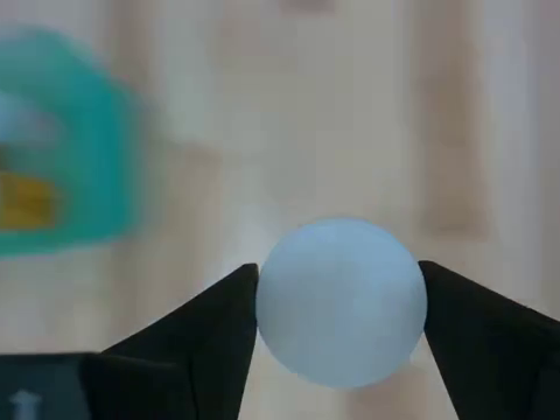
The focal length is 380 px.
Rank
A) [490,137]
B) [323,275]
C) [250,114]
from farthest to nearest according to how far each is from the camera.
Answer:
[250,114], [490,137], [323,275]

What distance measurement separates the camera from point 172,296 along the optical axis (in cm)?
25.3

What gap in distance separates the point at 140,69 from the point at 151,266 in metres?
0.14

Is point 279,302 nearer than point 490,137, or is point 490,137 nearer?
point 279,302

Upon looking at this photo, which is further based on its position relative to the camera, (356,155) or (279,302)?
(356,155)

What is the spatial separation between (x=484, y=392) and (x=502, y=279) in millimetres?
166

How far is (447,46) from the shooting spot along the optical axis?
22.1cm

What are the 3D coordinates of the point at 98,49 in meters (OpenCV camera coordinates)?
(-0.127, -0.113, 0.272)

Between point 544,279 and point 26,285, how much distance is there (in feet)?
1.11

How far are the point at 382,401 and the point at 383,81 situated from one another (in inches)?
7.66

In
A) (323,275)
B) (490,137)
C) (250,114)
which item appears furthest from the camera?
(250,114)

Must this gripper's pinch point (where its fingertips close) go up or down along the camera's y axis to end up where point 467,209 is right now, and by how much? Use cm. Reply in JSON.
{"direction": "up", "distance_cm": 2.1}

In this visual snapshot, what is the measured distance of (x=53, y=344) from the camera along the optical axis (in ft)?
0.89

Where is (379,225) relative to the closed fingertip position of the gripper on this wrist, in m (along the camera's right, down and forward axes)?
(0.044, -0.011, 0.117)

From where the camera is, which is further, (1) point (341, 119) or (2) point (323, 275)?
(1) point (341, 119)

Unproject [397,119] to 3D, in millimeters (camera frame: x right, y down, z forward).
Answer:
(71, -55, 226)

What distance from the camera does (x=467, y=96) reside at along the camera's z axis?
217 millimetres

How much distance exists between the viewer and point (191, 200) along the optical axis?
0.25m

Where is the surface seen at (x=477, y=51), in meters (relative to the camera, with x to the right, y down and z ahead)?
(0.117, -0.094, 0.217)

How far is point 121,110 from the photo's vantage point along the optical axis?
26.6 centimetres

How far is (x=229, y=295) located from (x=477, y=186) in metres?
0.19

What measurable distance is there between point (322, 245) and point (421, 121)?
16.0cm

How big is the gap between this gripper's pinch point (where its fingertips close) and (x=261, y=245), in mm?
135

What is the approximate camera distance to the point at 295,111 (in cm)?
24.0

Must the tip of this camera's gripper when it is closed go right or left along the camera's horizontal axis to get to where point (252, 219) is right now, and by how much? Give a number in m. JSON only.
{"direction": "left", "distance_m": 0.033}

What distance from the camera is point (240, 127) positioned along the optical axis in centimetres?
24.7

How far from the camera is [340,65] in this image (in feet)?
0.77
